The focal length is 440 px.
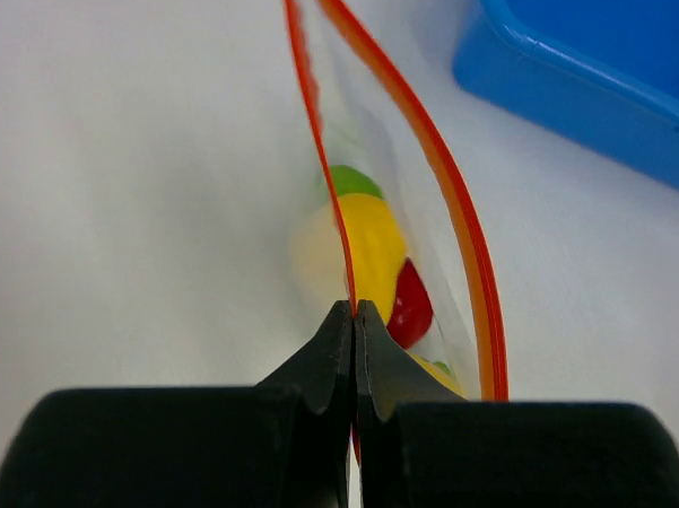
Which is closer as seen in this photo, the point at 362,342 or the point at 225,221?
the point at 362,342

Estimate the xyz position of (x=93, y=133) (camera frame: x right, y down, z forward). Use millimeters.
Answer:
(-197, -96, 357)

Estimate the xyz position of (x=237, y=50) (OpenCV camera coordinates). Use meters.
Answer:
(-0.089, -0.179, 0.388)

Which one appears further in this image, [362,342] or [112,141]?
[112,141]

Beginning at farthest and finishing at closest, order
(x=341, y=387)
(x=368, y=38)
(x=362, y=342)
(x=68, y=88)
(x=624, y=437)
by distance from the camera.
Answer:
(x=368, y=38) > (x=68, y=88) > (x=362, y=342) > (x=341, y=387) > (x=624, y=437)

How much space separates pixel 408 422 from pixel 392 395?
43 mm

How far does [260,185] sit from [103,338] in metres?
0.171

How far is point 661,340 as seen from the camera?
43.9 centimetres

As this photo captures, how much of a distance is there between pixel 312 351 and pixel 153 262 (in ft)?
0.955

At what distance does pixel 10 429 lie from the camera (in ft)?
1.053

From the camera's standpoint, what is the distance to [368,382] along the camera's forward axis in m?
0.082

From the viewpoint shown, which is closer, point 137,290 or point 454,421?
point 454,421

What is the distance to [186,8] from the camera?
0.385 metres

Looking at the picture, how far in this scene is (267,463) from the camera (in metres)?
0.032

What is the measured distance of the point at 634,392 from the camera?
42.6 centimetres

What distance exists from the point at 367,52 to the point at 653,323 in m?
0.395

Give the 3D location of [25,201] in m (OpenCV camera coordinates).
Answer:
(-0.241, -0.040, 0.341)

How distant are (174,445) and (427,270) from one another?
375 mm

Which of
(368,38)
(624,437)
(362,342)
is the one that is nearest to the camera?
(624,437)

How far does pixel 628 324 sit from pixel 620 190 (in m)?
0.139

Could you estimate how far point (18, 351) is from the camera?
0.328 metres

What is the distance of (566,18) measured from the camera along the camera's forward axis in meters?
0.458

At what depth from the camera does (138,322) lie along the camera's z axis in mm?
346
